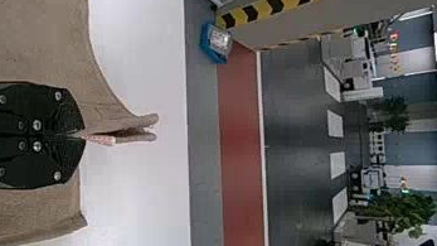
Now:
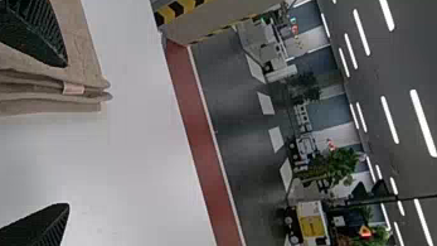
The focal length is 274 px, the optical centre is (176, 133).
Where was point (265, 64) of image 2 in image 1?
[344, 81]
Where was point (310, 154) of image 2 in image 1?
[375, 190]
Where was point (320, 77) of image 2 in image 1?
[412, 107]
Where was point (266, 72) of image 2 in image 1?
[344, 90]
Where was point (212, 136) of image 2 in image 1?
[260, 149]
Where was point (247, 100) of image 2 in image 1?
[313, 117]
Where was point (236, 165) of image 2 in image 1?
[280, 184]
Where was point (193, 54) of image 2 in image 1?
[261, 61]
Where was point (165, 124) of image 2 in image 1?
[162, 167]
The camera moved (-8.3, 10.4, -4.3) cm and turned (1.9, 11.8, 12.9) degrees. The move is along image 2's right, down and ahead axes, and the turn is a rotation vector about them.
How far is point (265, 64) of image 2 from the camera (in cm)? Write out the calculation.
Same point in image 1: (344, 81)
Lens distortion: small
With the camera's turn undone = (344, 81) rotated by (-1.9, -11.8, -12.9) degrees = (261, 68)
Disparity in x = 261 - 265 = -4 px, too small to triangulate
Depth ~ 884.4 cm
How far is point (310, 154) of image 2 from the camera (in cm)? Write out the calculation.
Same point in image 1: (375, 190)
Lens distortion: small
With the camera's turn undone = (375, 190) rotated by (-1.9, -11.8, -12.9) degrees = (307, 157)
Disparity in x = 307 - 310 = -3 px, too small to triangulate
Depth ~ 860.9 cm
